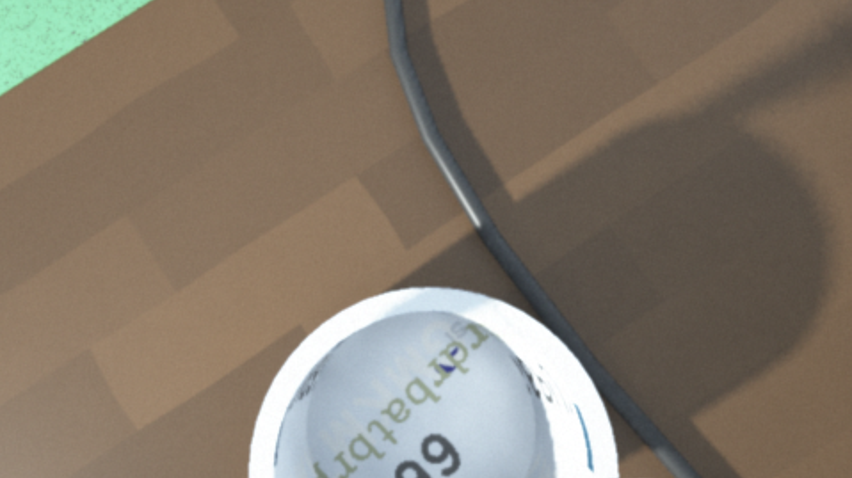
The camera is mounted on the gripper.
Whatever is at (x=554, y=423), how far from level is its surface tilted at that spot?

88°

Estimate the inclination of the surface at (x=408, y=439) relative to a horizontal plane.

0°

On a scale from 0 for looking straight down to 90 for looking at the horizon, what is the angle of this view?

6°

